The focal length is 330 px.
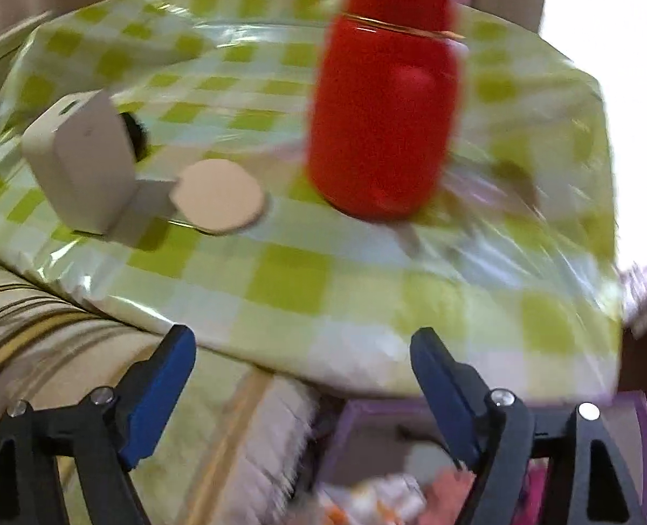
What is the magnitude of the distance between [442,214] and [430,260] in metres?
0.062

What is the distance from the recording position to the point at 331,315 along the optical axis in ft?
0.776

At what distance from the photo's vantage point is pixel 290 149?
13.80 inches

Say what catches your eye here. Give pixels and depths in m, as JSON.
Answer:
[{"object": "white box", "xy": [83, 163], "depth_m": 0.208}, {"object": "red flask", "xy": [385, 98], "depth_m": 0.203}, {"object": "round beige disc", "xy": [218, 195], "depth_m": 0.290}, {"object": "purple bin", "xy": [364, 421], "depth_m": 0.186}, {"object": "green checked cloth", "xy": [299, 281], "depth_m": 0.251}]

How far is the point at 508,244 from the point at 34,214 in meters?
0.505

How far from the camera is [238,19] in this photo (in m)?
0.502

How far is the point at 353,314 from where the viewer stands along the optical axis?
23.8cm

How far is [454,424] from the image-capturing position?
78 mm

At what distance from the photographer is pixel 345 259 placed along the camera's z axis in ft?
0.874

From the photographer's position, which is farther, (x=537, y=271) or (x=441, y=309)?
(x=537, y=271)

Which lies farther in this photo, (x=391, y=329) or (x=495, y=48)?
(x=495, y=48)

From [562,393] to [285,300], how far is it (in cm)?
23.7

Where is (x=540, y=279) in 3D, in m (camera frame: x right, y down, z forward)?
(0.202, 0.019, 0.263)

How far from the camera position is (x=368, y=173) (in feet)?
0.829

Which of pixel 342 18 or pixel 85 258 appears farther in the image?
pixel 85 258

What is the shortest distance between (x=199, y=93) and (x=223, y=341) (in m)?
0.404

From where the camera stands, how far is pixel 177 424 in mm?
140

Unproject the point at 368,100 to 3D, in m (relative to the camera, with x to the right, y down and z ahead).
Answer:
(0.033, -0.112, 0.211)
